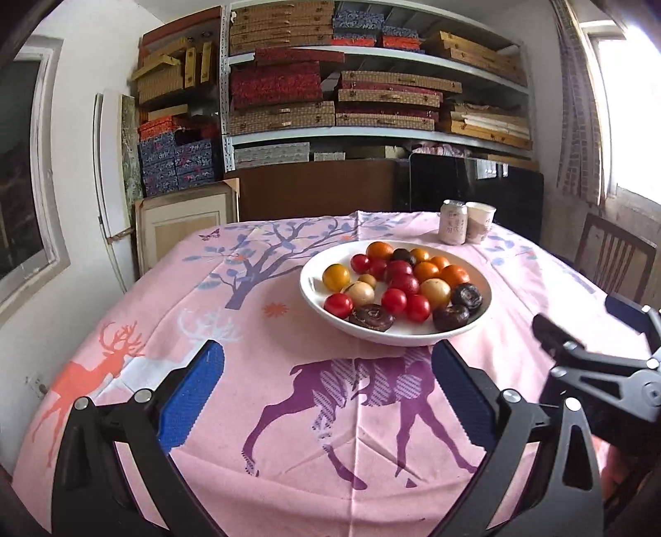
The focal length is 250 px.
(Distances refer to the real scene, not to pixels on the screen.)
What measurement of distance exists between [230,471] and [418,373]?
0.611 ft

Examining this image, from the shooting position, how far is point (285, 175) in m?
1.194

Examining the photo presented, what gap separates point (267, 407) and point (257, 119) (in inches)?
49.85

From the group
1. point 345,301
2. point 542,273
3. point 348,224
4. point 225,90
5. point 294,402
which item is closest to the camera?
point 294,402

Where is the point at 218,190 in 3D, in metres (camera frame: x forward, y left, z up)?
(1.153, 0.545, 0.410)

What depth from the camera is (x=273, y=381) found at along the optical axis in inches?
8.64

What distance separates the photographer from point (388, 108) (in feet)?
3.618

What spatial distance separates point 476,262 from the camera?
0.423m

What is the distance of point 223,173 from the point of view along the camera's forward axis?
48.30 inches

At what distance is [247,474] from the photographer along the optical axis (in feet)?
0.435

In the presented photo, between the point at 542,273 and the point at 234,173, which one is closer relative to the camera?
the point at 542,273

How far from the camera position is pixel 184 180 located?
123.2 cm

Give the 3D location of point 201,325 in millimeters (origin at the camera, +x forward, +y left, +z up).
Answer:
(290, 159, -67)

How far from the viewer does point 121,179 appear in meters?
1.019

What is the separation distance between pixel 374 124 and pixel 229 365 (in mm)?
1265

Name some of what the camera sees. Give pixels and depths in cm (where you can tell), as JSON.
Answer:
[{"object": "paper cup", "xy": [479, 222], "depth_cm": 48.1}, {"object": "white bowl", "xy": [318, 305]}, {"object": "drink can", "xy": [453, 222], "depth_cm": 48.8}]

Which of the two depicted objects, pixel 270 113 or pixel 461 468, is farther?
pixel 270 113

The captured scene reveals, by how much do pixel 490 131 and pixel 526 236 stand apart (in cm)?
67.3
